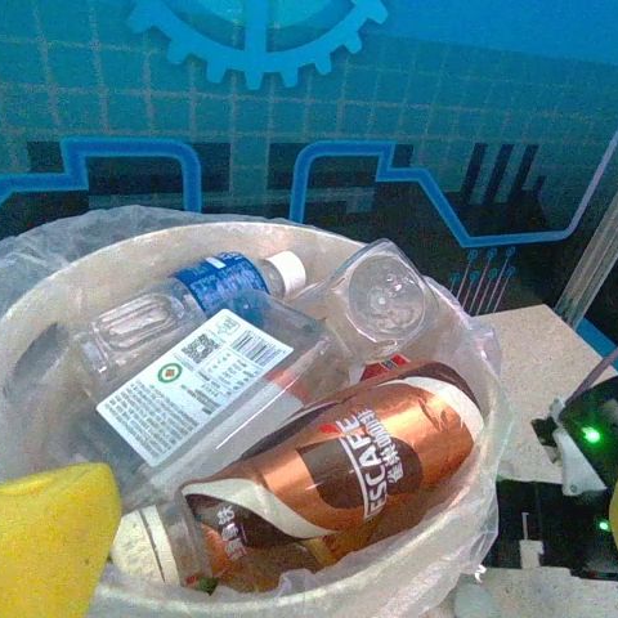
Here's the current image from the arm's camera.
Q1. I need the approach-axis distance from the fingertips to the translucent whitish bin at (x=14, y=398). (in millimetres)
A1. 104 mm in the pointing direction.

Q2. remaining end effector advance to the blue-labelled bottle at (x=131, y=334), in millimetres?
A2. The blue-labelled bottle at (x=131, y=334): 171 mm.

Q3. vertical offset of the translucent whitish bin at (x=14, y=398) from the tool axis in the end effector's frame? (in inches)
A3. It's 2.4 in down.

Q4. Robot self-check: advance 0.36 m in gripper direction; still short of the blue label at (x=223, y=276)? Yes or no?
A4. No

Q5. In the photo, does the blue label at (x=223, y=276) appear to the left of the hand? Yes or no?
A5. Yes

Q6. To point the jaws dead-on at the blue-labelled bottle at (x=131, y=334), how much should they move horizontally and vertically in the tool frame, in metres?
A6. Go 0.129 m to the left and 0.066 m down.

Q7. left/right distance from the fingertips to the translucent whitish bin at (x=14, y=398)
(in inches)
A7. From here, 6.0 in to the left.

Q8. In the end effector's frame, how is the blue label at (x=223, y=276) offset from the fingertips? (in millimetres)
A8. The hand-frame displacement from the fingertips to the blue label at (x=223, y=276) is 88 mm to the left, 52 mm down and 219 mm forward.

